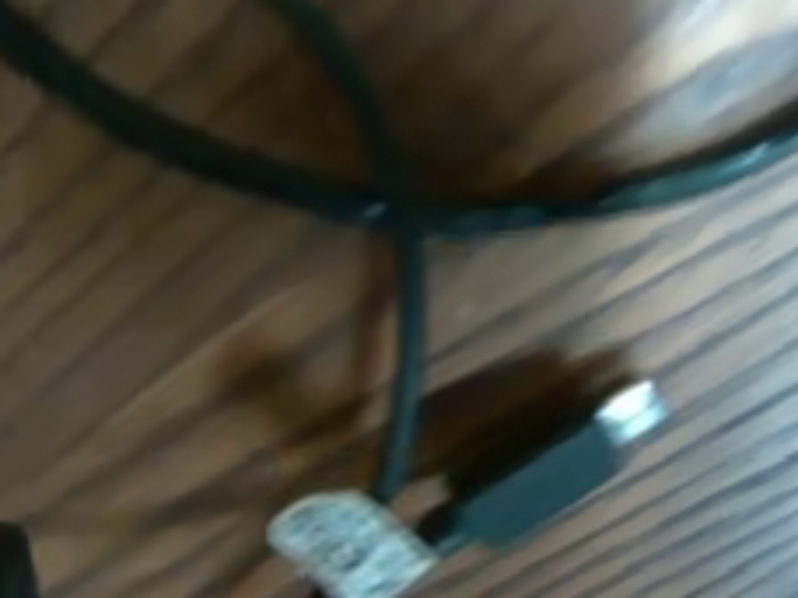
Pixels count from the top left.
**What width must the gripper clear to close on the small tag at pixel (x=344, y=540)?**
1.2 centimetres

